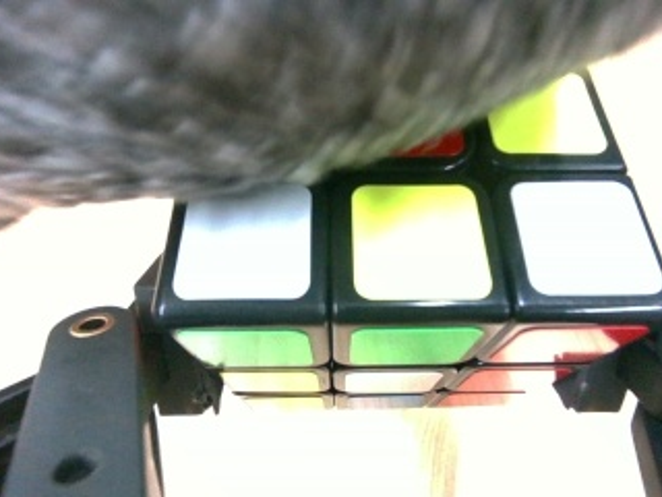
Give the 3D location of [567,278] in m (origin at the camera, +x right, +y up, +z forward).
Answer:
(0.034, -0.004, 0.064)

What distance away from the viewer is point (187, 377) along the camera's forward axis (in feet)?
0.28

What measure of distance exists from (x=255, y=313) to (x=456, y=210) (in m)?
0.04

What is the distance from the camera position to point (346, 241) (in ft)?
0.22

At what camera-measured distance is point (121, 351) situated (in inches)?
2.63

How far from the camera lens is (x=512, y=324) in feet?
0.21

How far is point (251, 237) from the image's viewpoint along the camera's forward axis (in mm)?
69

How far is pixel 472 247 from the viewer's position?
67 millimetres

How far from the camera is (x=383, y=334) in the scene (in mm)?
66

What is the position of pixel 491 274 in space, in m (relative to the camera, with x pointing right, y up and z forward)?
(0.024, -0.004, 0.065)

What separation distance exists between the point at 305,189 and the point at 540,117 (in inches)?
1.76

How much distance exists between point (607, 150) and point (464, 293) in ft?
0.13

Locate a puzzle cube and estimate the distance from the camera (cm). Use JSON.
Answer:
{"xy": [414, 257], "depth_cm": 6.6}

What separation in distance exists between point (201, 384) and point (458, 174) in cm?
6.0

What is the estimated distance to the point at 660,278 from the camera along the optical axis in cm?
6.4
